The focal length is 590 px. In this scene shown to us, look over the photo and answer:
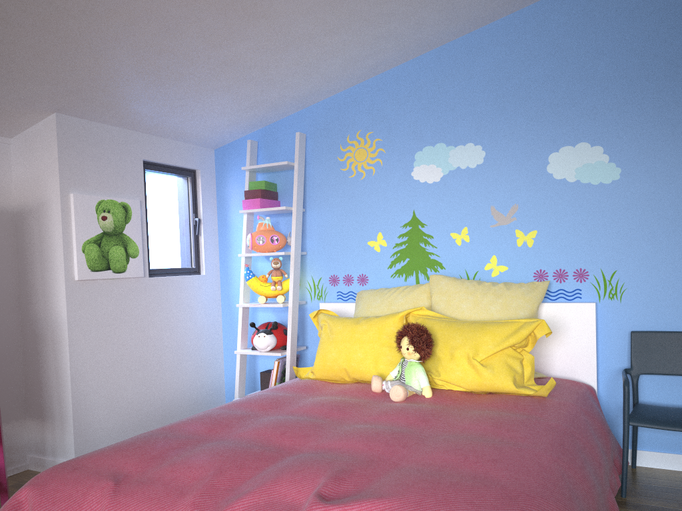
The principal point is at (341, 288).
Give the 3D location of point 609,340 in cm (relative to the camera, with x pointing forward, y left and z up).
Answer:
(293, -133, -26)

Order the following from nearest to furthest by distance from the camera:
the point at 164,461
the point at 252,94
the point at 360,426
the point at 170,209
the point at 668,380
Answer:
the point at 164,461, the point at 360,426, the point at 668,380, the point at 252,94, the point at 170,209

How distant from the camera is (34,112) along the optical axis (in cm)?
288

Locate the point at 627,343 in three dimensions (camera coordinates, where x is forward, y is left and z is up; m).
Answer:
(2.89, -1.41, -0.27)

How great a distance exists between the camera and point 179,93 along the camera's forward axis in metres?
3.04

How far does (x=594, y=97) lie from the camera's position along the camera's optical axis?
9.51 ft

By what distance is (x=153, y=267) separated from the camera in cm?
357

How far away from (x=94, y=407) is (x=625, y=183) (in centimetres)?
292

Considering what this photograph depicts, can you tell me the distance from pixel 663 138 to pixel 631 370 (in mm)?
1104

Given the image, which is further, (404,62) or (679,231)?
(404,62)

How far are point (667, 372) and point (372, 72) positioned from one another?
7.21 ft

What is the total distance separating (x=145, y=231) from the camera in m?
3.44

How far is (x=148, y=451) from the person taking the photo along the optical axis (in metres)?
1.90

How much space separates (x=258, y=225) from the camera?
141 inches

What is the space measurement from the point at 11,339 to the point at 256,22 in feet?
6.69

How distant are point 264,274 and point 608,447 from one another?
7.44ft

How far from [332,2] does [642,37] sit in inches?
58.5

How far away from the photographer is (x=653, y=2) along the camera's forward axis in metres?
2.76

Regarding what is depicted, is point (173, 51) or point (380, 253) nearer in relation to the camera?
point (173, 51)

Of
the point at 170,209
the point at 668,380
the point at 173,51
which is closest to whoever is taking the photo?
the point at 173,51

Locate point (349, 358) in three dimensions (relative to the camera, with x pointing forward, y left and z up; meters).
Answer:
(2.80, -0.04, -0.34)

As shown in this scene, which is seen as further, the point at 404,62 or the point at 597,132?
the point at 404,62

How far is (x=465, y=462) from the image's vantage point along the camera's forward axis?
1.69 metres
